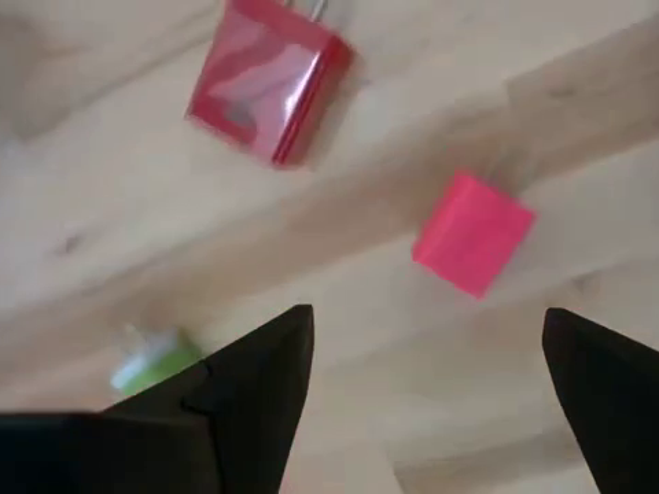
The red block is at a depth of 166 mm.
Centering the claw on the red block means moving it 20 mm right and 2 mm up.
